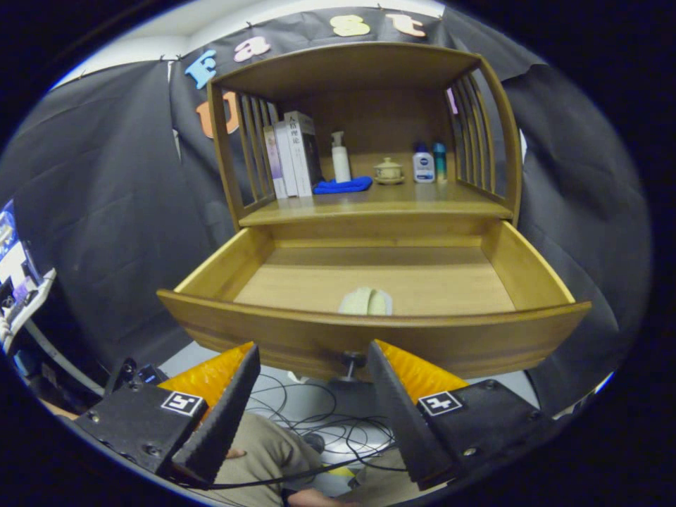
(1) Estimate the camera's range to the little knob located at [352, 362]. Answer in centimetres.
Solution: I'd say 20.3 centimetres.
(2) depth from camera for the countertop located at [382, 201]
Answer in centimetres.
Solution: Maybe 46.6 centimetres.
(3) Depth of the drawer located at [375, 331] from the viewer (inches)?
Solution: Approximately 7.1 inches.
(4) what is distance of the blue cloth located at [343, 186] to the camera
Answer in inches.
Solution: It's about 23.2 inches away.
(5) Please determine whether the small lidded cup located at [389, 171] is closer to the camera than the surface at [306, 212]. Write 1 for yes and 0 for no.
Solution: 0
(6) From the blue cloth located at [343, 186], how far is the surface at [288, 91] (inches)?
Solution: approx 14.7 inches
